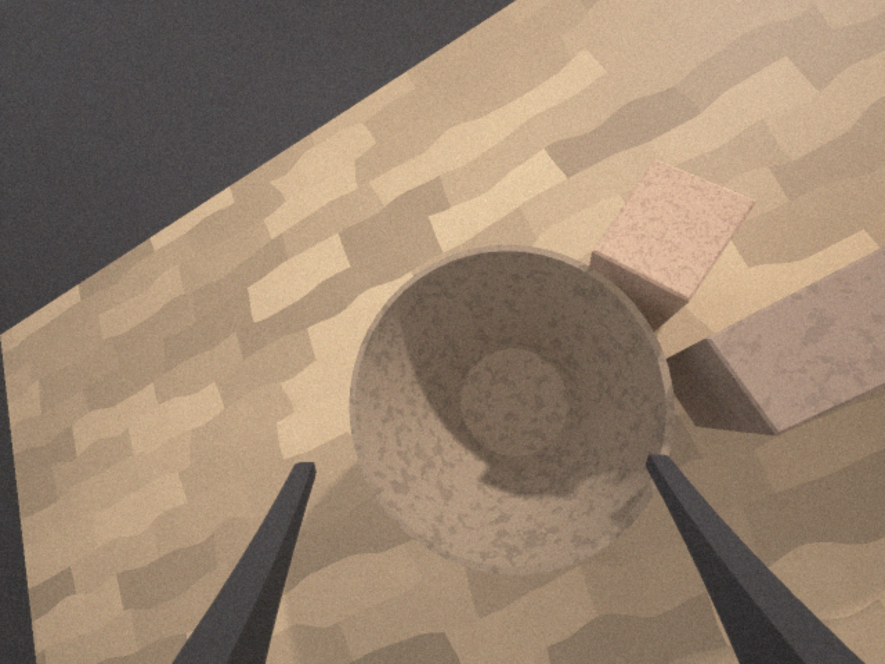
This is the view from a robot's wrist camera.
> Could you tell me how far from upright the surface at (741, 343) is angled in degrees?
90
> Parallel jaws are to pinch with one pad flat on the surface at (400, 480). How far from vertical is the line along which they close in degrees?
64
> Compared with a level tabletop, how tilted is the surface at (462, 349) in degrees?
59
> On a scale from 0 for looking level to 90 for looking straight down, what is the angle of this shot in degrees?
71
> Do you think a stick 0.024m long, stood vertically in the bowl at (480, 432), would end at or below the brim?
Yes
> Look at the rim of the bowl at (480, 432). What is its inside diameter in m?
0.102
